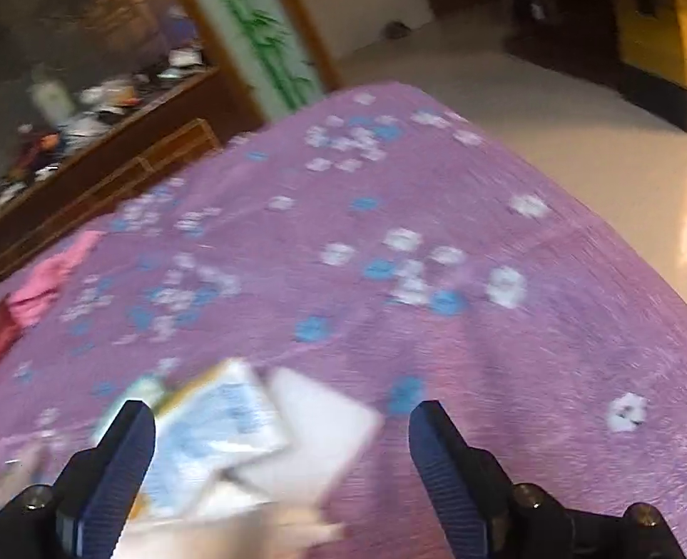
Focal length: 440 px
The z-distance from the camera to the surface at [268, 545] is 15 cm.
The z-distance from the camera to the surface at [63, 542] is 6 cm.
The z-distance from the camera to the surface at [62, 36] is 100 cm.
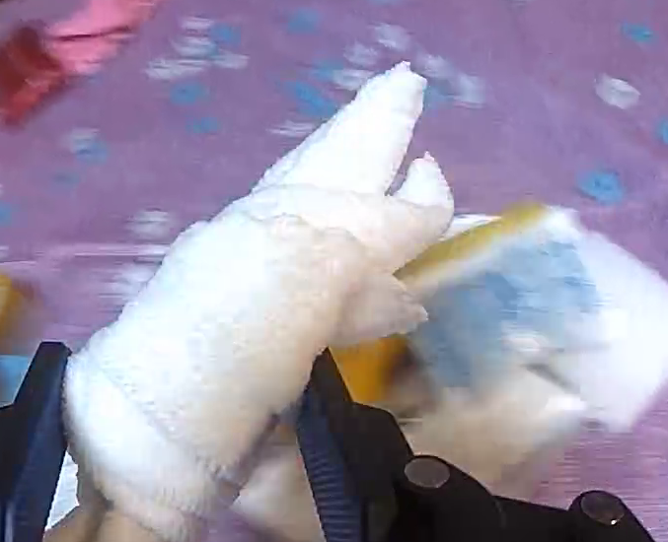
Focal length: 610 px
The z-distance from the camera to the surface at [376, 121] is 16 cm.
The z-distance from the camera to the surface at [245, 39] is 47 cm.
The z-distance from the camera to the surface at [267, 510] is 25 cm.
